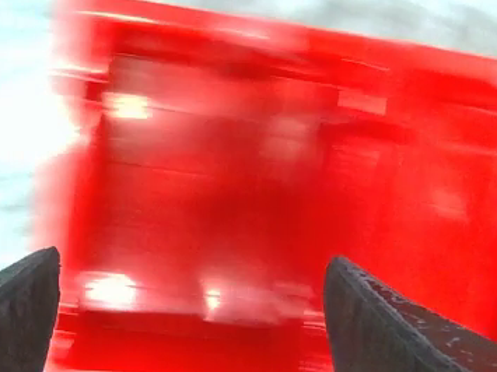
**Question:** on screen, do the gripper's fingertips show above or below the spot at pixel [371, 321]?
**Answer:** Above.

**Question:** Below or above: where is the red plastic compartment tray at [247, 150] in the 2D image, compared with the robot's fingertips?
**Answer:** Above.

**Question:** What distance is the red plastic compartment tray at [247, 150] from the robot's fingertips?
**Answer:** 147 millimetres.

